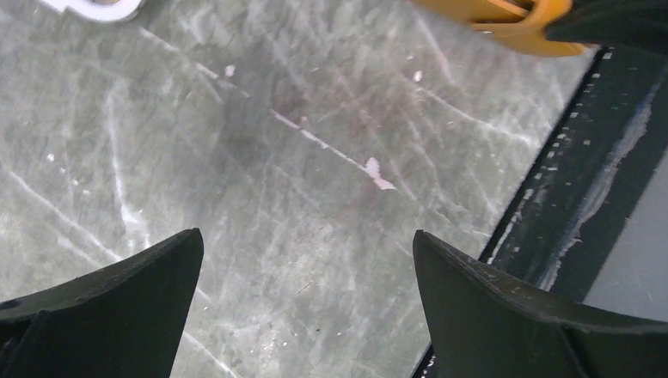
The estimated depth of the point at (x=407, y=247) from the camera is 12.2in.
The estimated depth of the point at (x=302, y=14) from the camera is 10.4in.
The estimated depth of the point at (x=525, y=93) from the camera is 12.7in.
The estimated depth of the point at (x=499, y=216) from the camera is 13.0in.
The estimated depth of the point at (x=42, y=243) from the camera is 9.2in.
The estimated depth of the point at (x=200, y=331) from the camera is 10.6in.
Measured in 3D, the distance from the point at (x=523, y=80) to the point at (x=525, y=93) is 0.4in.
